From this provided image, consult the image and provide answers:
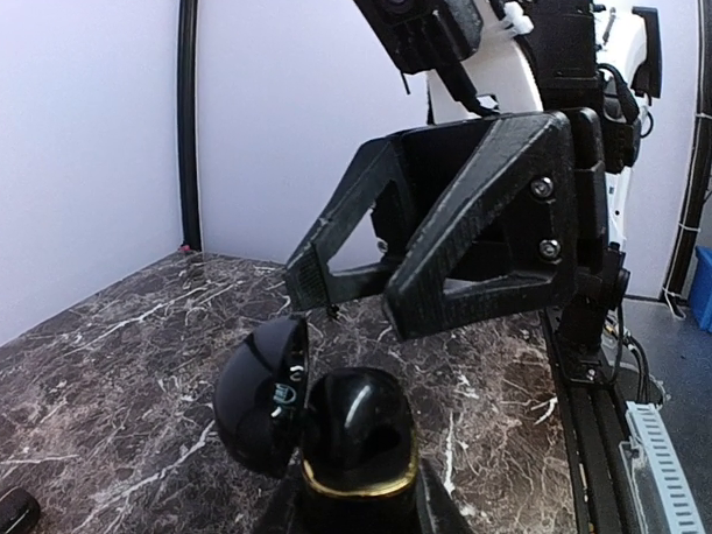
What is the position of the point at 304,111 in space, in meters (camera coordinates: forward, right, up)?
(0.710, -0.096, 0.292)

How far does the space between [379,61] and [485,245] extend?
0.603 m

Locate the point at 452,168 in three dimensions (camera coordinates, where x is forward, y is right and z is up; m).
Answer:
(0.151, 0.038, 0.039)

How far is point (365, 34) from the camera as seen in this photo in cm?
62.8

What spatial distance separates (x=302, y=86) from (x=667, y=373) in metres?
0.757

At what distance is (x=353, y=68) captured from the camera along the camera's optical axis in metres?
0.657

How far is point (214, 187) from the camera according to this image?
820 millimetres

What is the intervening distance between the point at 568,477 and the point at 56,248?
0.743m

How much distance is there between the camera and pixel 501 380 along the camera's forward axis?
0.424 metres

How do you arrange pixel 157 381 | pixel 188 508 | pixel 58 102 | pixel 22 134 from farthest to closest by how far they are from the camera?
pixel 58 102
pixel 22 134
pixel 157 381
pixel 188 508

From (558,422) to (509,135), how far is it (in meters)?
0.350

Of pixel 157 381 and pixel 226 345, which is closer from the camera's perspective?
pixel 157 381

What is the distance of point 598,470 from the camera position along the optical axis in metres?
0.286

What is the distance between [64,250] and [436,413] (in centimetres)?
60.9

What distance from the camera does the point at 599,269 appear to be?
13.6 centimetres

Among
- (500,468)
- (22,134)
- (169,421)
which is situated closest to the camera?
(500,468)

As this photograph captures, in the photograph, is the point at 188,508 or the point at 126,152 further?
the point at 126,152

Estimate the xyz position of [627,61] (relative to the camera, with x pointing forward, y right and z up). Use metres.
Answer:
(0.267, 0.243, 0.183)

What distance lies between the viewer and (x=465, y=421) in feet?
1.192

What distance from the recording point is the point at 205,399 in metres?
0.378

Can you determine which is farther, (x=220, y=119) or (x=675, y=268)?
(x=220, y=119)

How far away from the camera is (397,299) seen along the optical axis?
0.302 ft

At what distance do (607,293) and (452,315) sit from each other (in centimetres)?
40.6
